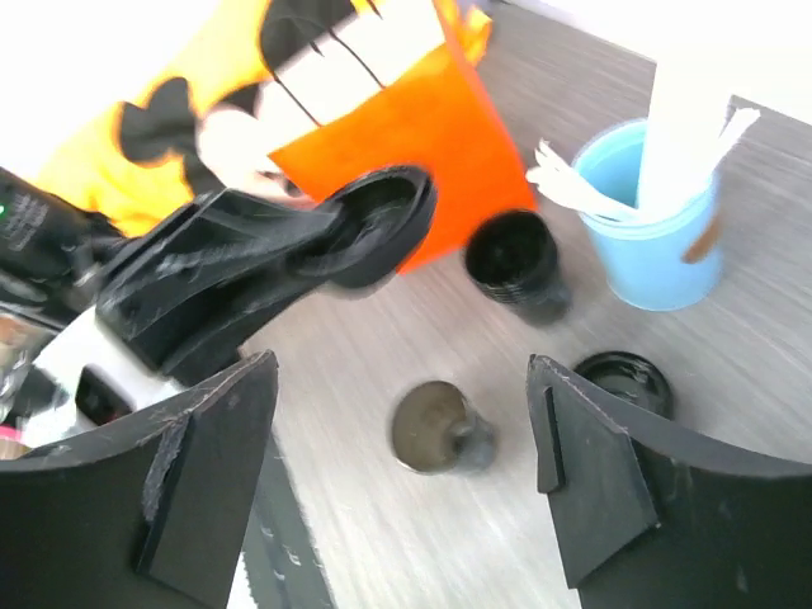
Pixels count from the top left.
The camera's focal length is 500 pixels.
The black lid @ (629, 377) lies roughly 34cm from the fingertips.
